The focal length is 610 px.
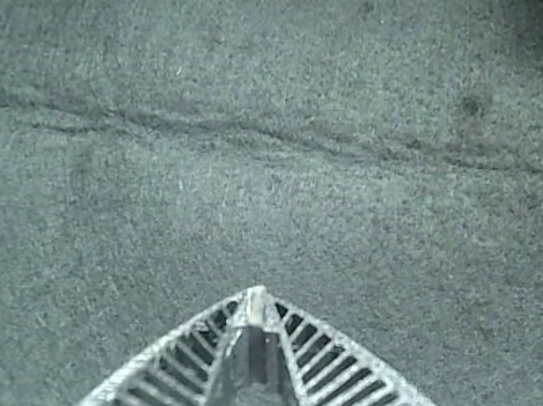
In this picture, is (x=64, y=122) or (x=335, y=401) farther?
(x=64, y=122)

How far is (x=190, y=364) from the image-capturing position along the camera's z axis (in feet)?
0.334

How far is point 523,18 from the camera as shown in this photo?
8.34 inches

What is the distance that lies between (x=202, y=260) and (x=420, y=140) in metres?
0.077

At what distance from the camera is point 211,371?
0.329ft

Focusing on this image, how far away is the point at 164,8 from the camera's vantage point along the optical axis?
209 mm

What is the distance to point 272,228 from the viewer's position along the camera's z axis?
0.586ft

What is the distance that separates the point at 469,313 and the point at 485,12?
0.108 meters

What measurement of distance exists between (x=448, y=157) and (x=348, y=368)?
4.29 inches

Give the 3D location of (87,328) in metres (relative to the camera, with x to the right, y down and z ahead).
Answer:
(-0.049, 0.034, 0.168)

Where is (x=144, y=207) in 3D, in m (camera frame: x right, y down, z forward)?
(-0.037, 0.001, 0.181)

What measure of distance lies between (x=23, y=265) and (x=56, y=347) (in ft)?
0.083

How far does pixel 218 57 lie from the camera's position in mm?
202

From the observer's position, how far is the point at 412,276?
0.569ft

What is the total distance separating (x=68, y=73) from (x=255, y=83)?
0.059 metres

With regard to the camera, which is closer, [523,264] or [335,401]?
[335,401]

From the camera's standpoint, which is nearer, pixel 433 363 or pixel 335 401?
pixel 335 401

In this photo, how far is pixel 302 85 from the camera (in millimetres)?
198

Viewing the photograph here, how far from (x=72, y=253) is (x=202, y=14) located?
0.295 feet

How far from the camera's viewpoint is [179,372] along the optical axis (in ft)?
0.322

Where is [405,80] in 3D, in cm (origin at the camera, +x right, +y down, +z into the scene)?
(4.4, -4.0, 20.0)
